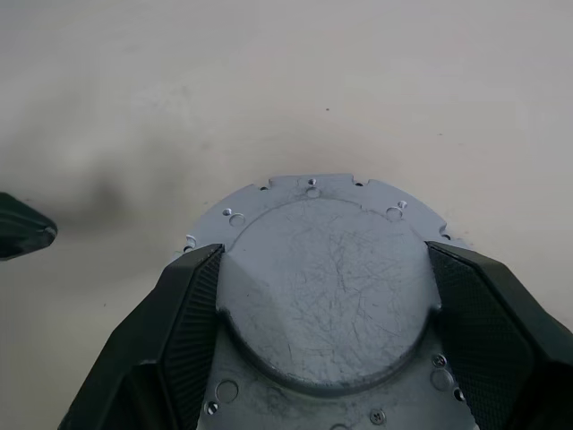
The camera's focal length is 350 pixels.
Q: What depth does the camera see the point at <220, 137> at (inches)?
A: 7.6
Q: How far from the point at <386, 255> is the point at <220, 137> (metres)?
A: 0.127
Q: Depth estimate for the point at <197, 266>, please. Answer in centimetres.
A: 8.0
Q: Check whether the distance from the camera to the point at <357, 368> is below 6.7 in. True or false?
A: true
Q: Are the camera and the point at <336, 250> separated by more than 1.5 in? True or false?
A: true
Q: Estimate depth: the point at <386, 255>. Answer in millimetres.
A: 95
